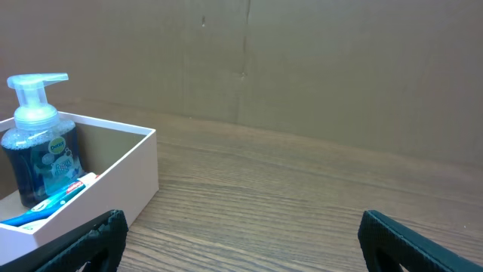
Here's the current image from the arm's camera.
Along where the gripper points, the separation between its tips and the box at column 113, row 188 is 5.5 inches.
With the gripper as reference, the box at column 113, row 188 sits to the left.
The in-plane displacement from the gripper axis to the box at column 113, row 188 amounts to 5.3 inches to the left and 3.5 inches down.
